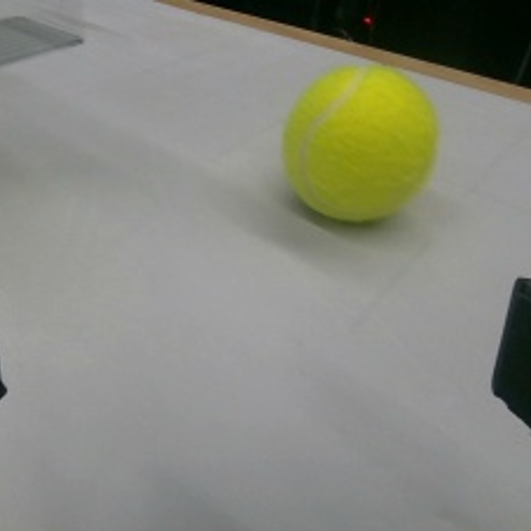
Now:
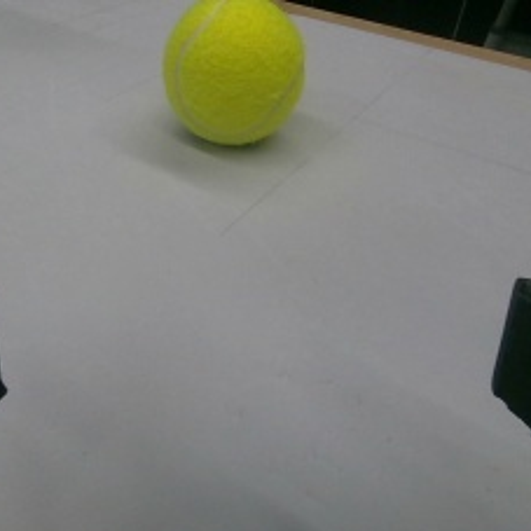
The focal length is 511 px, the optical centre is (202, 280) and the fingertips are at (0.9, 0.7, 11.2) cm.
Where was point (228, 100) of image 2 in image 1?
[359, 181]
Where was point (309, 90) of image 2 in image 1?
[438, 168]
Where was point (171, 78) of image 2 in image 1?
[295, 152]
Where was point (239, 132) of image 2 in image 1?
[364, 211]
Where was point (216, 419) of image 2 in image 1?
out of view
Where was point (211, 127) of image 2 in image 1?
[334, 205]
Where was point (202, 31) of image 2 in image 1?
[336, 109]
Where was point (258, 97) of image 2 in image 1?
[392, 179]
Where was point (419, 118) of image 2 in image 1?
out of view
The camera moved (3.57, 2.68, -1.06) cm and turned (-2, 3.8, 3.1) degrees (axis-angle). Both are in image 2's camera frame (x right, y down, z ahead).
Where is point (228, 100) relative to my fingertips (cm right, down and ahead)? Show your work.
Match in image 1: (359, 181)
Lens distortion: small
Corrected for the turn = (359, 181) rotated by (2, -3.8, -3.1) degrees = (318, 157)
Disparity in x = 318 - 228 = 90 px
Pixels from centre = 318 - 202 = 116 px
Depth = (focal length * move right - pixels from centre * move ahead) / disparity = (511 * 3.57 - 116 * (-1.06)) / 90 = (1824.27 - (-122.96)) / 90 = 1947.23 / 90 = 21.6 cm
Right of the camera = (x - centre x) * depth / focal length = (228 - 202) * 21.6 / 511 = 1.1 cm
Down from the camera = (y - centre y) * depth / focal length = (100 - 280) * 21.6 / 511 = -7.6 cm
Offset = (right, down, depth) - fingertips = (1.1, -7.6, 21.6) - (0.9, 0.7, 11.2) = (0.2, -8.3, 10.4) cm
Would closing now pinch that exact spot? no
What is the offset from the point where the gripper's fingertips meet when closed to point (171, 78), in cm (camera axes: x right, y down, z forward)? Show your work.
Match in image 1: (295, 152)
Lens distortion: small
Corrected for the turn = (295, 152) rotated by (2, -3.8, -3.1) degrees = (254, 130)
Disparity in x = 254 - 171 = 83 px
Pixels from centre = 254 - 202 = 52 px
Depth = (focal length * move right - pixels from centre * move ahead) / disparity = (511 * 3.57 - 52 * (-1.06)) / 83 = (1824.27 - (-55.12)) / 83 = 1879.39 / 83 = 22.6 cm
Right of the camera = (x - centre x) * depth / focal length = (171 - 202) * 22.6 / 511 = -1.4 cm
Down from the camera = (y - centre y) * depth / focal length = (78 - 280) * 22.6 / 511 = -8.9 cm
Offset = (right, down, depth) - fingertips = (-1.4, -8.9, 22.6) - (0.9, 0.7, 11.2) = (-2.3, -9.6, 11.4) cm
Would closing now pinch that exact spot? no
